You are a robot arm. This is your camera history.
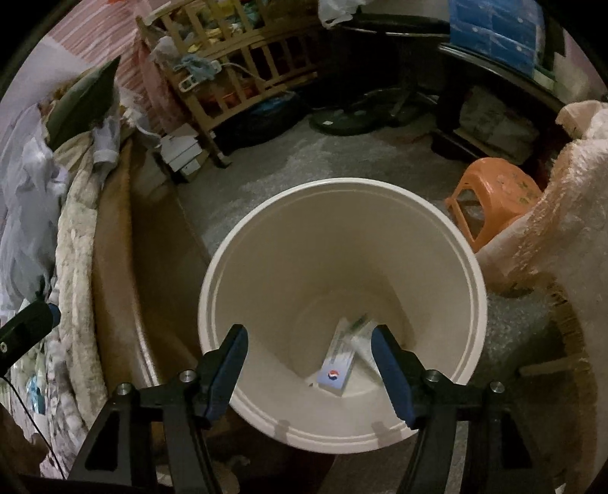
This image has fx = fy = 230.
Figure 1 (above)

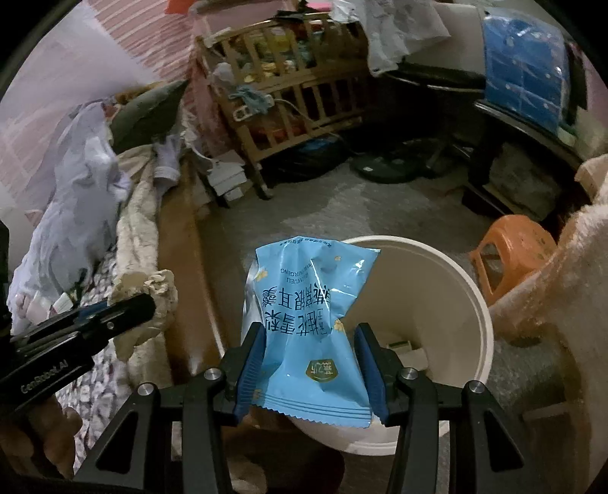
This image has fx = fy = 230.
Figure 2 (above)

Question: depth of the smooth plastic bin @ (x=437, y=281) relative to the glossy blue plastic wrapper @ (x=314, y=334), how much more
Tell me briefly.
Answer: 7.1 in more distance.

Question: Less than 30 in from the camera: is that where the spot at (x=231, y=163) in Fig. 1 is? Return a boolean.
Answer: False

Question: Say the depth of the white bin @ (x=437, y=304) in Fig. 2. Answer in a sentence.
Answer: The camera is 12.2 in from the white bin @ (x=437, y=304) in Fig. 2.

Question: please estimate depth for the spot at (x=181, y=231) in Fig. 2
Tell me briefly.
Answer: Somewhere near 12.2 in.

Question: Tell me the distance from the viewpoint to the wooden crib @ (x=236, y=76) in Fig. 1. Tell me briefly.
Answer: Approximately 26.9 in.

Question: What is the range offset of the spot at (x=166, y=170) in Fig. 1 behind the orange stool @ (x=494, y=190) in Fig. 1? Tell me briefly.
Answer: 19.0 in.

